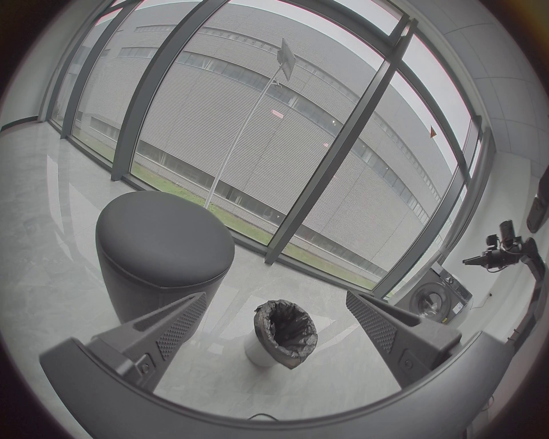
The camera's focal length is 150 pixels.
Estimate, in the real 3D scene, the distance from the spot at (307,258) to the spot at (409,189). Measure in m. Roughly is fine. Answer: 1.17 meters
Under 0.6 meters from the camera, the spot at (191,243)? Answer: Yes
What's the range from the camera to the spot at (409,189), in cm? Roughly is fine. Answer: It's roughly 107 centimeters from the lens.
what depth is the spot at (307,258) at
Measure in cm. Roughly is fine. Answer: About 128 centimeters.
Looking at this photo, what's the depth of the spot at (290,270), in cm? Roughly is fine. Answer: The depth is 120 centimeters.
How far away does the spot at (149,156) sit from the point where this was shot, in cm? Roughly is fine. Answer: It's roughly 89 centimeters from the lens.
